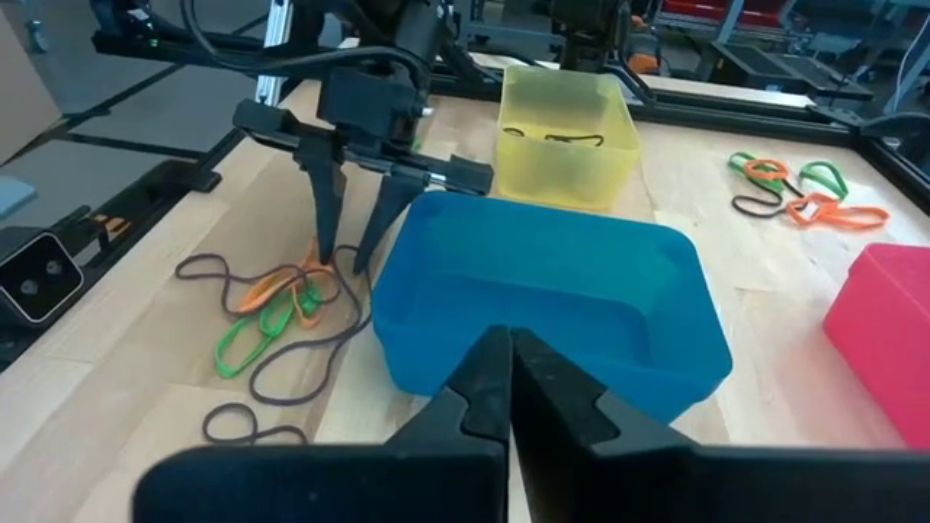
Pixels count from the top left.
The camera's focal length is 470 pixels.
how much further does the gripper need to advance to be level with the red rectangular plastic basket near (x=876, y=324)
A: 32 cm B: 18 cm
B
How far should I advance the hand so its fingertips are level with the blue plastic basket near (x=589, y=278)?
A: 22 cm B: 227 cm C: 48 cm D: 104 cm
A
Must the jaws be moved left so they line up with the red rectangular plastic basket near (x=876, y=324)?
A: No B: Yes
A
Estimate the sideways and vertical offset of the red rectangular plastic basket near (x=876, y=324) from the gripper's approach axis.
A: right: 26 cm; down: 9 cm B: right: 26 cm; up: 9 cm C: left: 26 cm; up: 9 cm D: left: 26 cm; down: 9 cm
A
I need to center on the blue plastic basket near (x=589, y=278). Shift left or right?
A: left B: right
B
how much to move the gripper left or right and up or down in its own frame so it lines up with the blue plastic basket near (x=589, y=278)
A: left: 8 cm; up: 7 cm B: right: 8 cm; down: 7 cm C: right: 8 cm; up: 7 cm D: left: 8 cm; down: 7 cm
B
